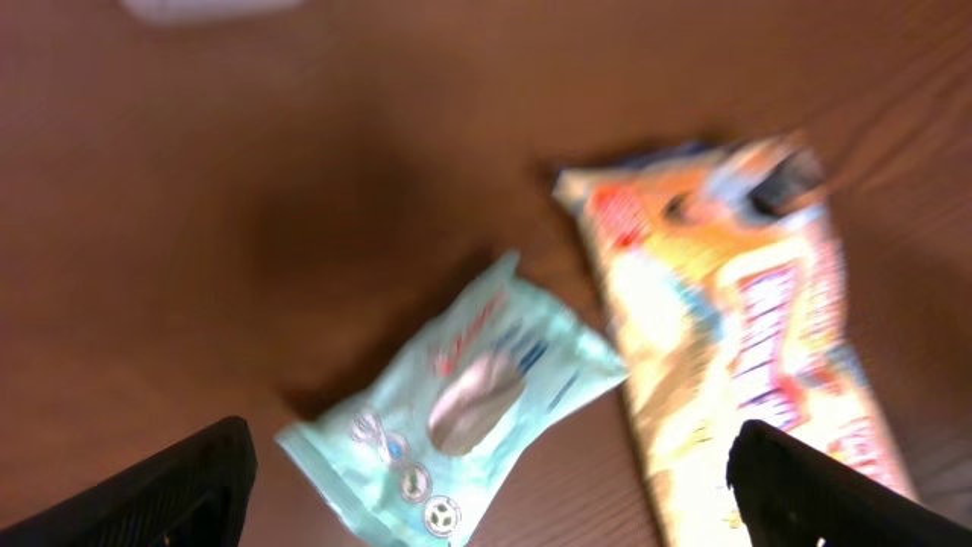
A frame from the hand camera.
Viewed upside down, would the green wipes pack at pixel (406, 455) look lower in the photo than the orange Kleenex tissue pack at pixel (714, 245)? no
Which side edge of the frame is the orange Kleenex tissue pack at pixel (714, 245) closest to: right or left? right
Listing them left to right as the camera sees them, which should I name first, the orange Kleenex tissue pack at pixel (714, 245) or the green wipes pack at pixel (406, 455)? the green wipes pack
